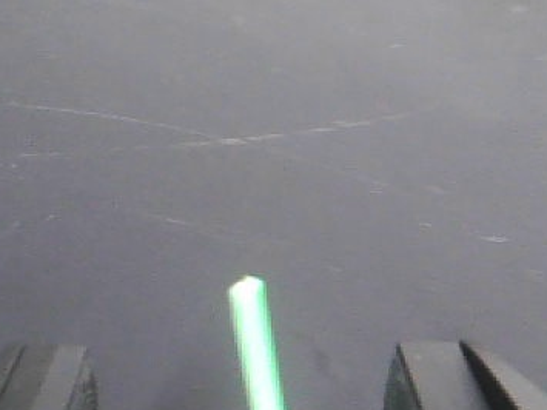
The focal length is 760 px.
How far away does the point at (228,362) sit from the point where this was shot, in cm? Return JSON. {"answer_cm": 22.4}
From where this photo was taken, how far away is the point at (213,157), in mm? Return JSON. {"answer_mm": 258}
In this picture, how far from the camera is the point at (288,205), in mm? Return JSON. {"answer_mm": 248}
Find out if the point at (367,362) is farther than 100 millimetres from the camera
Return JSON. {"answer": true}
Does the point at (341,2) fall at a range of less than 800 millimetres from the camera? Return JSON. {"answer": true}
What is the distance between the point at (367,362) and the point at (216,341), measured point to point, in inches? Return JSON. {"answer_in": 1.7}
